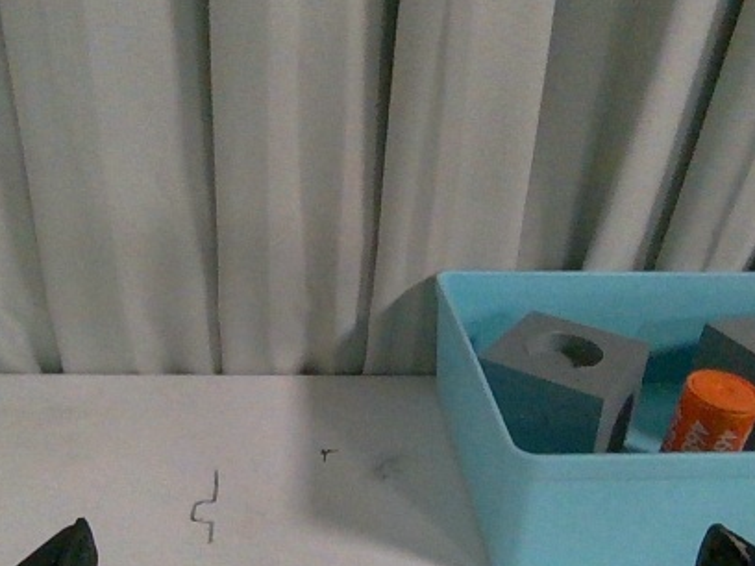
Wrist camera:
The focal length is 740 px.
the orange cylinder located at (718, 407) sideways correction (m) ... 0.231 to the right
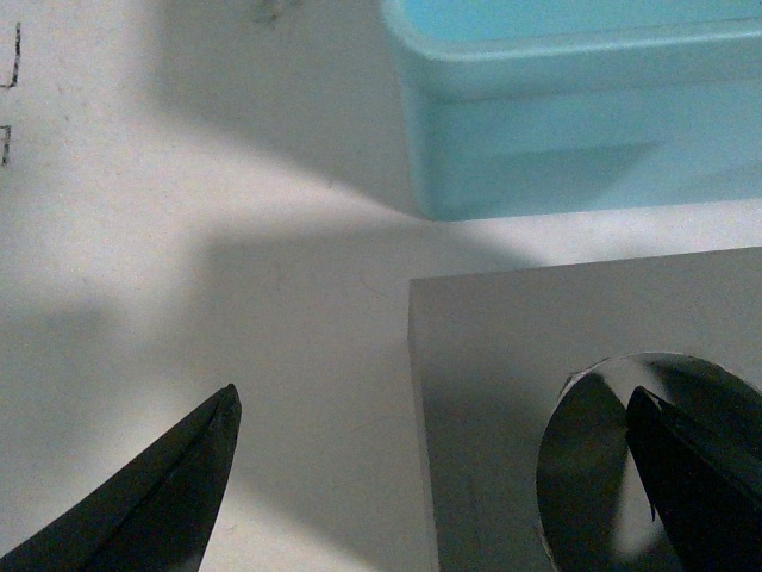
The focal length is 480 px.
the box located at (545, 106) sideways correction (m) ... 0.027 to the right
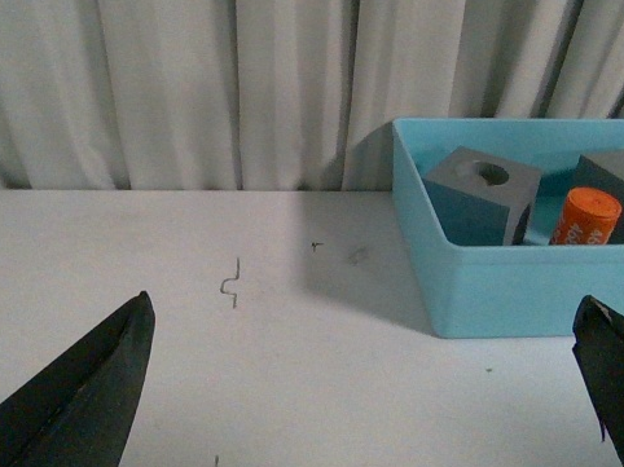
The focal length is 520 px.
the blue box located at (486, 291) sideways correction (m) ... 0.131 to the right
